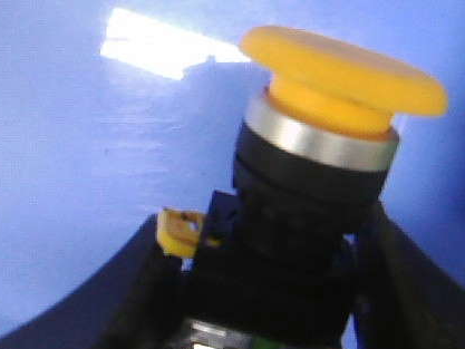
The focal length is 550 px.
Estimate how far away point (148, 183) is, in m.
0.197
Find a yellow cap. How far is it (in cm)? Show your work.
Pixel: (340, 87)
Opposite edges: (257, 62), (431, 115)
Apparent size = √((431 - 257)² + (115 - 62)²) = 182 px
Actual size ≈ 3.4 cm
Distance from the camera = focal length × actual size / apparent size = 550 × 3.4 / 182 = 10.3 cm
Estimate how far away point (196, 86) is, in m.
0.194
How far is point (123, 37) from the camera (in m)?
0.192
